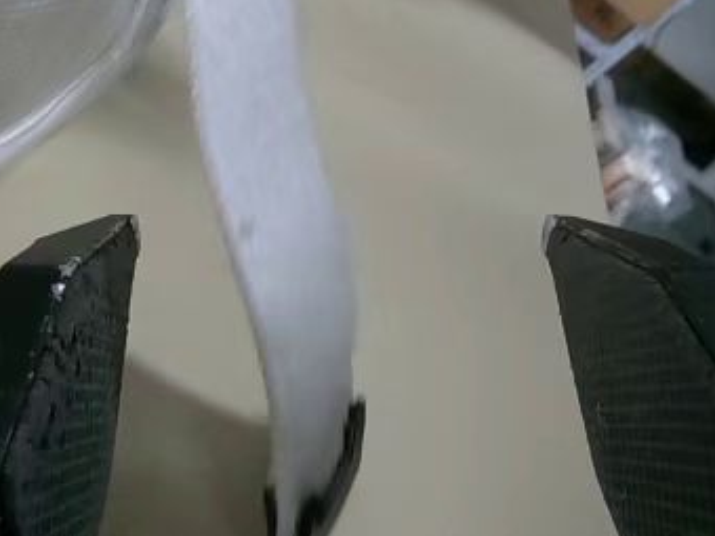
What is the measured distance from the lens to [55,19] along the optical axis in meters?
0.10

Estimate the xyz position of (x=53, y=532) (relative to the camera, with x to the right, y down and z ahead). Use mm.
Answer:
(-25, 22, 69)

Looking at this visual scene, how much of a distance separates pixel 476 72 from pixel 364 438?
12.1 cm

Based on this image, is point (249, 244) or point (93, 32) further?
point (93, 32)

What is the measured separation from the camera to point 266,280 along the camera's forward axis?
0.08 metres

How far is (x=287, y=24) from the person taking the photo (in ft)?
0.27

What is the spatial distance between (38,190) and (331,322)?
0.180 feet

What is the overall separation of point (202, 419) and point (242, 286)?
46 mm

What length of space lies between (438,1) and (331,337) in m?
0.16

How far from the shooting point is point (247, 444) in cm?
11.9

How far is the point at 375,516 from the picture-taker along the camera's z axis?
0.13m

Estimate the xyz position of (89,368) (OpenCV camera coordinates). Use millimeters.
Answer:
(-28, 11, 86)

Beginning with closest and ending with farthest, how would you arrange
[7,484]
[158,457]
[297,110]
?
[7,484] → [297,110] → [158,457]

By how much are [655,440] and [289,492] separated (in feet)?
0.13

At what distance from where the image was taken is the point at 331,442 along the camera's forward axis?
101 millimetres

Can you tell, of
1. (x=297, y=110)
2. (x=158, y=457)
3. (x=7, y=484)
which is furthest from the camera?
(x=158, y=457)

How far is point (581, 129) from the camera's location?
0.24 metres

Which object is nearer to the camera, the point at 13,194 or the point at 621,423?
the point at 621,423

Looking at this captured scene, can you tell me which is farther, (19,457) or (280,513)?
(280,513)

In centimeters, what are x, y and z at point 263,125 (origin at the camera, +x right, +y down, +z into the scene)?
(-0.9, -1.4, 7.9)

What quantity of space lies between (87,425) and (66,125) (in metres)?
0.06

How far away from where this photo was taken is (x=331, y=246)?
0.290 feet

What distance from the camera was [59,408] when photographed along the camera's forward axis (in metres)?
0.07
